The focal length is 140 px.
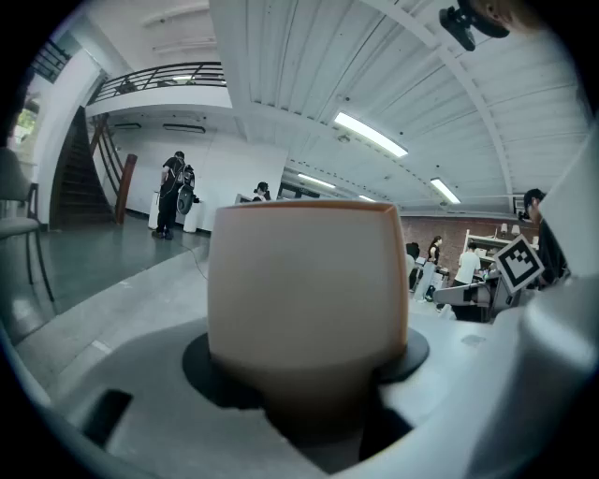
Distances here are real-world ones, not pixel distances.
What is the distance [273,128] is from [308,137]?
772mm

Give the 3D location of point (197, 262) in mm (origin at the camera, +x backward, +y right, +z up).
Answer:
(-1903, -1693, -409)

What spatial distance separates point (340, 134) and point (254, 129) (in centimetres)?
192.5

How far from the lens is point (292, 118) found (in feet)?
6.554

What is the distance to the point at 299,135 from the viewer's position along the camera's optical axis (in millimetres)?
2636

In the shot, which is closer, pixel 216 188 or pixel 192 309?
pixel 192 309

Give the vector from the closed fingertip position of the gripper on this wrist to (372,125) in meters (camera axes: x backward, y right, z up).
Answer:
(-1.677, 1.102, 1.842)

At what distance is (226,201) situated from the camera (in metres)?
3.119

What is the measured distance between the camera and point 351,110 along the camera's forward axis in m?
1.618

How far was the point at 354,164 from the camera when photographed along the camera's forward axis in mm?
3286

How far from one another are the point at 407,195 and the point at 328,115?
3702 millimetres

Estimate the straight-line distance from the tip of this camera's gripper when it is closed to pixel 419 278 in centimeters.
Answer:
507.1

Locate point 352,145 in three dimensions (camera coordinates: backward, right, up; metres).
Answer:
(-2.321, 0.916, 1.731)

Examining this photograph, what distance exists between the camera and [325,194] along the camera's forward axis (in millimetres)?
5873

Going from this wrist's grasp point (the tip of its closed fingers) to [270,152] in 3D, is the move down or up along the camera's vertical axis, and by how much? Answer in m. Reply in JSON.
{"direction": "up", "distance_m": 2.183}

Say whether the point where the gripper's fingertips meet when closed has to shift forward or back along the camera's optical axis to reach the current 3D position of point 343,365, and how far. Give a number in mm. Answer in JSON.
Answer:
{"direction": "back", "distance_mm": 51}

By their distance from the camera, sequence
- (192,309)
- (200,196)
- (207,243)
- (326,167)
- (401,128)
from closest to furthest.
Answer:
1. (192,309)
2. (401,128)
3. (207,243)
4. (200,196)
5. (326,167)

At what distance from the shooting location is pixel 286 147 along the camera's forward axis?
3.247m

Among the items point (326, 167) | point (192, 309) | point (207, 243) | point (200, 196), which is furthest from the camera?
point (326, 167)

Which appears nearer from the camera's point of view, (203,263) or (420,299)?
(203,263)

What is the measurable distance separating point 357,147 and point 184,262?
136.34 inches

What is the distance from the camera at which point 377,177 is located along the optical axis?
3542 millimetres

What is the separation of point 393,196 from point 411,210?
1.092 meters

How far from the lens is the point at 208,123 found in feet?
7.929

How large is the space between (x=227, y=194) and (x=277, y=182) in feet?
4.128

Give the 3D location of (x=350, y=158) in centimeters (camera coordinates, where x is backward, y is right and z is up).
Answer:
(-306.0, 112.3, 189.0)

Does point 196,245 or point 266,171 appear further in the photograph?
point 266,171
